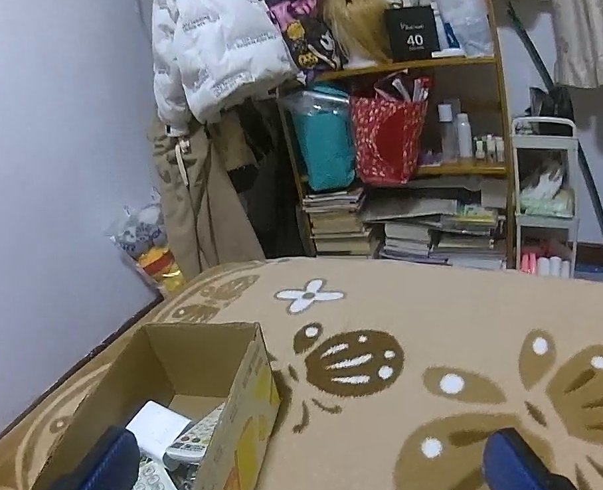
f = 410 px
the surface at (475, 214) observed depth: 119.1 cm
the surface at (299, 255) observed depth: 151.3 cm
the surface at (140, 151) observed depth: 146.6 cm
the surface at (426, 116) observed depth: 116.9 cm
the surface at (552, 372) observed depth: 36.3 cm
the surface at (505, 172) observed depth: 105.8 cm
